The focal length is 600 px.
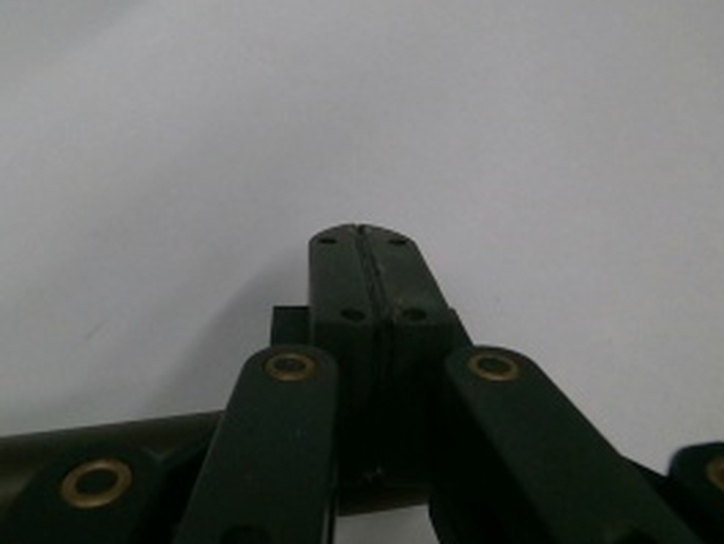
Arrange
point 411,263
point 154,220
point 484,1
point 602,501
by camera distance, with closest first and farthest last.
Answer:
point 602,501 → point 411,263 → point 154,220 → point 484,1

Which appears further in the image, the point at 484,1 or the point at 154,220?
the point at 484,1

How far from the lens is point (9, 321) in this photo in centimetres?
10.8

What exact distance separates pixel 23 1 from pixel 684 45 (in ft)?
0.556

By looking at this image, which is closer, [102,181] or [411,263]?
[411,263]

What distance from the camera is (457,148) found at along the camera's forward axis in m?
0.140

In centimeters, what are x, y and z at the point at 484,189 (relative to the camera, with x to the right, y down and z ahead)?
(2.8, -1.9, 13.7)

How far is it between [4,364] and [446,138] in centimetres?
10.5

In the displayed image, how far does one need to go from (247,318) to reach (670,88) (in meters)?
0.124

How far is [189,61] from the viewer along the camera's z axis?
0.449ft

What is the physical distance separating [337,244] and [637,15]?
0.121 m

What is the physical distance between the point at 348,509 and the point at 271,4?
0.119 metres

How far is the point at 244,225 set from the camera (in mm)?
124

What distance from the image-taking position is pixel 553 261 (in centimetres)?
13.3

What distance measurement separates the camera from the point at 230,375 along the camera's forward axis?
112 millimetres

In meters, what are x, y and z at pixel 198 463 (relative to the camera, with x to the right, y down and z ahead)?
(-0.018, 0.021, 0.064)

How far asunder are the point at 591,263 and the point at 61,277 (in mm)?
112

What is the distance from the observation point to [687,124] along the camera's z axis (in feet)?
0.506

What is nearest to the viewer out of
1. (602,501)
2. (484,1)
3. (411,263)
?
(602,501)

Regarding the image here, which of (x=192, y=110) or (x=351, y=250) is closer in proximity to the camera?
(x=351, y=250)

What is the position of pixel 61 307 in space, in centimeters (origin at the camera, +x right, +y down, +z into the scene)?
(-5.8, 0.7, 11.1)

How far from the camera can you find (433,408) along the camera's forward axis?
79 millimetres

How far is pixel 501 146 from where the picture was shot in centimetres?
14.2
